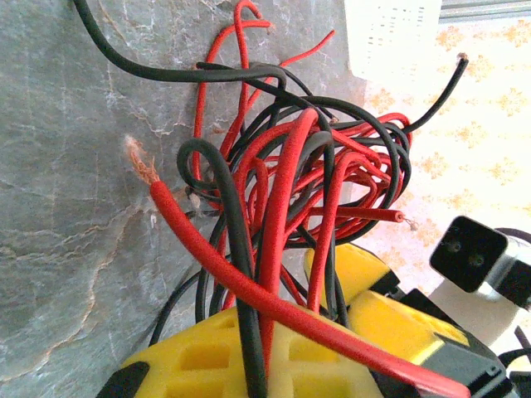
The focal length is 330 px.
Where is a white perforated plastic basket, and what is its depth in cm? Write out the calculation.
Pixel: (392, 33)
Endpoints: (348, 44), (433, 44)
Size in the image = 433 - 348 = 85 px
Real size: about 10.5 cm
Distance = focal length * real size / size in the image = 330 * 10.5 / 85 = 40.8 cm
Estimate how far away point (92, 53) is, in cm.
10.0
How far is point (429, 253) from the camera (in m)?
0.668
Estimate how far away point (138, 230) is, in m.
0.127
